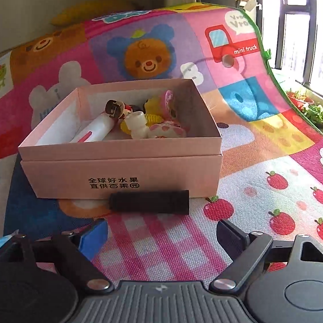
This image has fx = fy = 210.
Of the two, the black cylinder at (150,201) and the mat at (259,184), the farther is the mat.
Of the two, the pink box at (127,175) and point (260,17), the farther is point (260,17).
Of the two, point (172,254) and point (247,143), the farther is point (247,143).
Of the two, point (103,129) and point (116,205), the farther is point (103,129).
